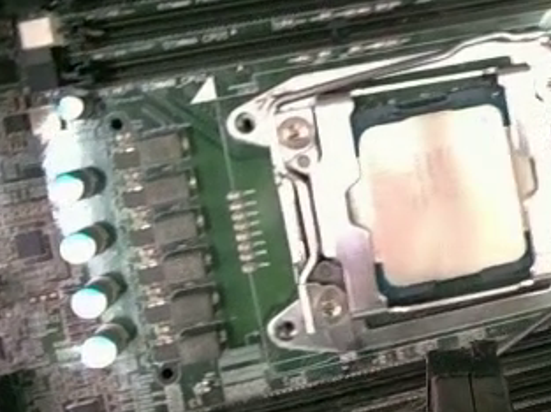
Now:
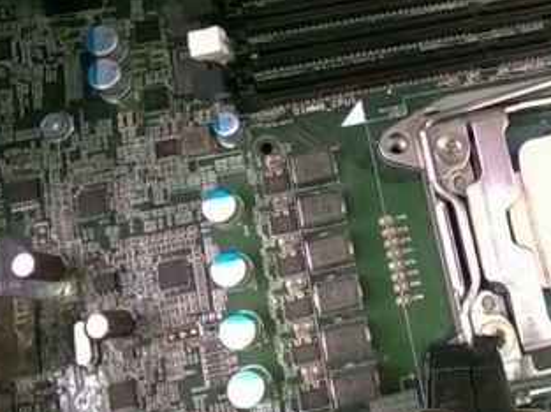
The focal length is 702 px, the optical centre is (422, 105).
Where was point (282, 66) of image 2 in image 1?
[129, 42]
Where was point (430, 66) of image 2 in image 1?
[281, 43]
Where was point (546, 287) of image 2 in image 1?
[378, 262]
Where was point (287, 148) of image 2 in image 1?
[138, 125]
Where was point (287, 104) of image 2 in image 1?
[137, 80]
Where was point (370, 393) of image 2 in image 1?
[218, 347]
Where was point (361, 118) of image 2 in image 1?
[212, 95]
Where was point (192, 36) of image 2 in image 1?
[22, 26]
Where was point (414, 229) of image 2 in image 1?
[262, 203]
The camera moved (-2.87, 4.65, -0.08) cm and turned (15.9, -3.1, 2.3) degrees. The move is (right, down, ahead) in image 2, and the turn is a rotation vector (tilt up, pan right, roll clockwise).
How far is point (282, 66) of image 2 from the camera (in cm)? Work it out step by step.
Match in image 1: (129, 42)
Lens distortion: small
Without the rotation = (129, 42) rotated by (-15.9, 3.1, -2.3) degrees = (170, 249)
Parallax in y = 249 - 66 = 183 px
Pixels from centre = 249 - 105 = 144 px
Depth = (focal length × move down - pixels from centre × move ahead) / parallax = (702 × 4.65 - 144 × (-0.08)) / 183 = (3264.3 - (-11.52)) / 183 = 3275.82 / 183 = 17.9 cm
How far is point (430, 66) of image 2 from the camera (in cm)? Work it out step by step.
Match in image 1: (281, 43)
Lens distortion: small
Without the rotation = (281, 43) rotated by (-15.9, 3.1, -2.3) degrees = (320, 244)
Parallax in y = 244 - 66 = 178 px
Pixels from centre = 244 - 105 = 139 px
Depth = (focal length × move down - pixels from centre × move ahead) / parallax = (702 × 4.65 - 139 × (-0.08)) / 178 = (3264.3 - (-11.12)) / 178 = 3275.42 / 178 = 18.4 cm
